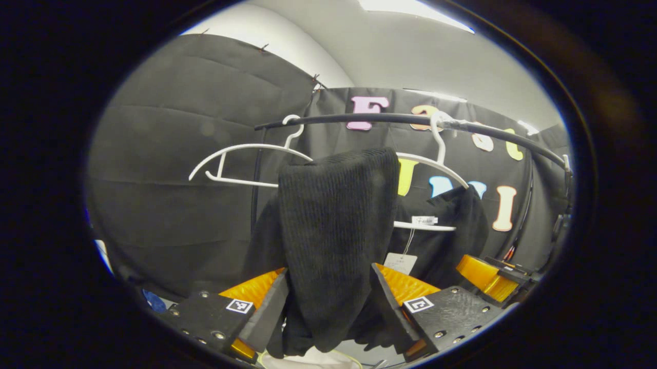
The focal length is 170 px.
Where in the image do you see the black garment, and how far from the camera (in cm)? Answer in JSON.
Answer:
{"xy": [333, 225], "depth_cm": 13.8}

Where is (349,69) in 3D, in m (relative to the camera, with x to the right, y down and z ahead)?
(0.372, -2.380, 2.201)

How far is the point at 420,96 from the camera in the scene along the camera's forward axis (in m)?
0.919

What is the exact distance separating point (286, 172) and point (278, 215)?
0.046 metres

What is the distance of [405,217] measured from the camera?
23.3 cm

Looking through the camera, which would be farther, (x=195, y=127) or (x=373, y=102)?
(x=373, y=102)

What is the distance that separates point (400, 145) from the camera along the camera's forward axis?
0.966 meters

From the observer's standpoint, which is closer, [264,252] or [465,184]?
[264,252]

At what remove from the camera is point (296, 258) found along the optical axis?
0.411 feet

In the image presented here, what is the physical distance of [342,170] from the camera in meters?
0.140

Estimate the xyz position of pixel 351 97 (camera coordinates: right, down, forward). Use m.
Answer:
(0.193, -0.844, 1.157)

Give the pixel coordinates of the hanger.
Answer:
[436, 164]

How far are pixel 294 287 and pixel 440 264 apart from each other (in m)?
0.247

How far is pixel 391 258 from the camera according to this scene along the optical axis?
0.765 ft

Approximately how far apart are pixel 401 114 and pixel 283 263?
292 millimetres

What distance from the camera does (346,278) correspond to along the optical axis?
138mm

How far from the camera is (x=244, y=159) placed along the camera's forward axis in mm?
850

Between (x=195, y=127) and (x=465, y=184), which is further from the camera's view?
(x=195, y=127)

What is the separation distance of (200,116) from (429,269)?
1.086 meters
